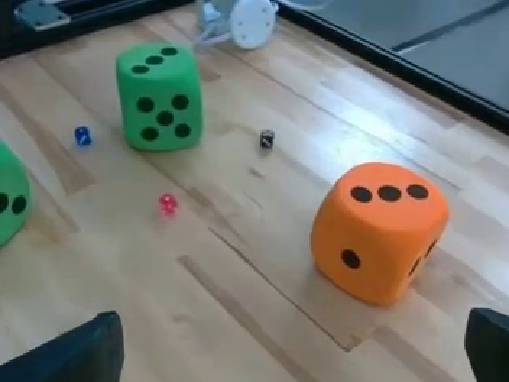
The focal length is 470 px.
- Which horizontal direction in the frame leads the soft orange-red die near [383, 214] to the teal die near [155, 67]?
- left
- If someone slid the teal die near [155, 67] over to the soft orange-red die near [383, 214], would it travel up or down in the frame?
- down
